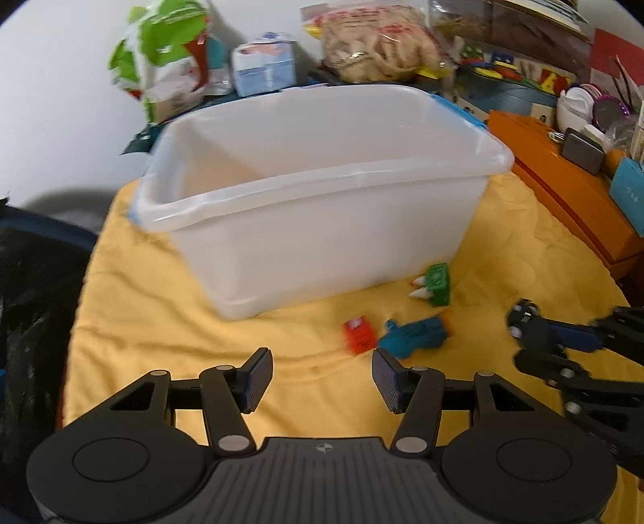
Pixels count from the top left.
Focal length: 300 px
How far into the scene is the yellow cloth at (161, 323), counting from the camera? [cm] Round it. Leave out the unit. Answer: 26
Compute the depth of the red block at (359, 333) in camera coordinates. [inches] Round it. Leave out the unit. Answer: 9
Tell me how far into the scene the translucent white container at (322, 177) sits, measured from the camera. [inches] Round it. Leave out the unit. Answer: 6
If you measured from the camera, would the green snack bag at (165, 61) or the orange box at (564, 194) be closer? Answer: orange box
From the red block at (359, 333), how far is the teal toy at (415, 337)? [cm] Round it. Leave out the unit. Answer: 5
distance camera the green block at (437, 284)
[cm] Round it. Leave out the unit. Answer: 25
